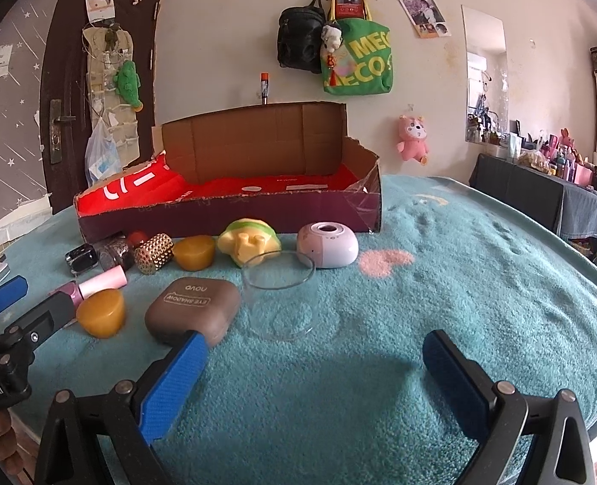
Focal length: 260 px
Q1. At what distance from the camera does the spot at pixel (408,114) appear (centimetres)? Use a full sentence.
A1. The range from the camera to the spot at pixel (408,114) is 111.7 cm.

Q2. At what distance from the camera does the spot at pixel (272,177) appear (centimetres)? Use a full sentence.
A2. The range from the camera to the spot at pixel (272,177) is 46.5 cm.

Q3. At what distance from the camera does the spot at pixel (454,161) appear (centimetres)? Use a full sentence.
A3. The range from the camera to the spot at pixel (454,161) is 117.9 cm.

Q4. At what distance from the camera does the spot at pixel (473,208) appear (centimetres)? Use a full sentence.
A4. The range from the camera to the spot at pixel (473,208) is 31.4 cm.

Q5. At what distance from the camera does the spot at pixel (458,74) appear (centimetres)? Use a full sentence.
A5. The range from the camera to the spot at pixel (458,74) is 96.9 cm.

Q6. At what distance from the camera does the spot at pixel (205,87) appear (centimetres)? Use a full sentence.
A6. The range from the camera to the spot at pixel (205,87) is 116.0 cm.

